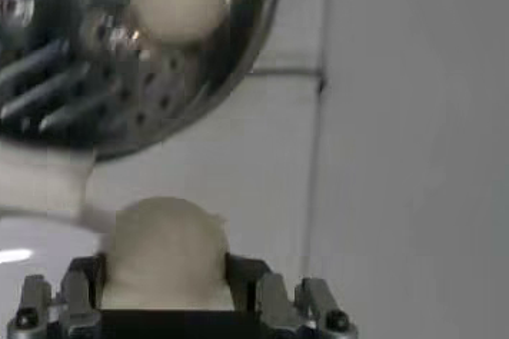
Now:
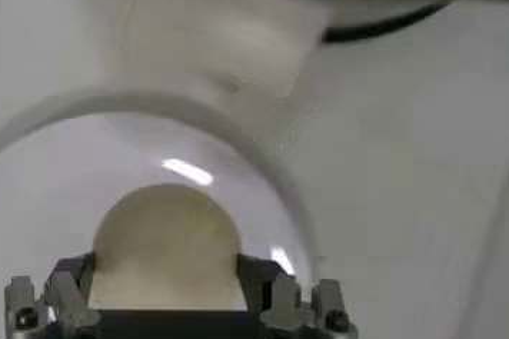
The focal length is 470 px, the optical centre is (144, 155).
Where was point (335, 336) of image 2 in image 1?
on the gripper
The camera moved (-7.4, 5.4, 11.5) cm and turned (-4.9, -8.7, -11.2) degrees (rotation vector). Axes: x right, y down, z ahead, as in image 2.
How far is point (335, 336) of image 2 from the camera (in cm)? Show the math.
In image 1: it moves with the camera, so can't triangulate
Estimated depth ≈ 14.5 cm
